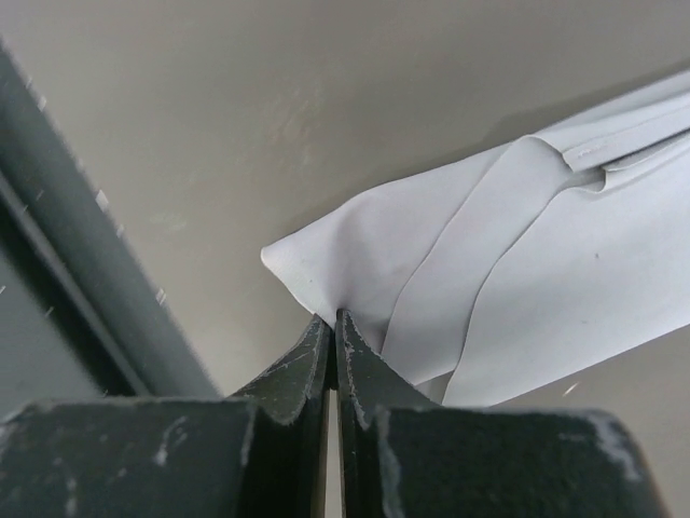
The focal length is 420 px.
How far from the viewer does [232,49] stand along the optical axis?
5.09 inches

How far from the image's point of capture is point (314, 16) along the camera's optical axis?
0.127 meters

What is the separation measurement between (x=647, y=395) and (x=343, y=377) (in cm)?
14.0

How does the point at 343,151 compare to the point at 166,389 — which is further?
the point at 166,389

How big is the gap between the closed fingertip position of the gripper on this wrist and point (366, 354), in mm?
48

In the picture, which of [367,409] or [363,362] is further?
[363,362]

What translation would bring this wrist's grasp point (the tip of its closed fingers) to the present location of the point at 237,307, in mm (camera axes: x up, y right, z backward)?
(4, -35, -3)

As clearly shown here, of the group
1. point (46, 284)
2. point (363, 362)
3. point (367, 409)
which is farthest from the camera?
point (46, 284)

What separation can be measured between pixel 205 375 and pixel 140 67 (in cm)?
11.0

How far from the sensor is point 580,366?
157mm

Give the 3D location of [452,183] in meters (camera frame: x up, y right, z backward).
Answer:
(0.026, 0.035, -0.139)

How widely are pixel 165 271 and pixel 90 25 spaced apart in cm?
8.0

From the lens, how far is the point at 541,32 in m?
0.128

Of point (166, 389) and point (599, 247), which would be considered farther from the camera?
point (166, 389)

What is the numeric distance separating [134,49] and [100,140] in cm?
3.1

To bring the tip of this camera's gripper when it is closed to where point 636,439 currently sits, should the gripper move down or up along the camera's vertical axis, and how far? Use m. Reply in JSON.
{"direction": "down", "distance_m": 0.051}

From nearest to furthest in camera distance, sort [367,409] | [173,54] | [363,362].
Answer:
[367,409] → [363,362] → [173,54]

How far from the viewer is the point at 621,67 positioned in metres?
0.130

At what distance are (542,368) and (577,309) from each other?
0.084 feet

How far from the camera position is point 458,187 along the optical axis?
13.9 cm

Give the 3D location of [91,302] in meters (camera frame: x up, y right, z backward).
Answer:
(-0.016, -0.099, -0.164)

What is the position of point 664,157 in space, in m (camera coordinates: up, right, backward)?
(0.034, 0.104, -0.136)

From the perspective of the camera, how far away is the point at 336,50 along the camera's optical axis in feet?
0.424

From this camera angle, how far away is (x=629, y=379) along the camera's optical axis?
16.0 cm

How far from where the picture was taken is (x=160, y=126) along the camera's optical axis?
13.5 cm

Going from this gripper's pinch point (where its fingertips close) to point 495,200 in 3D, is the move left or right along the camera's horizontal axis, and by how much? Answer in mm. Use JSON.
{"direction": "right", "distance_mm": 54}
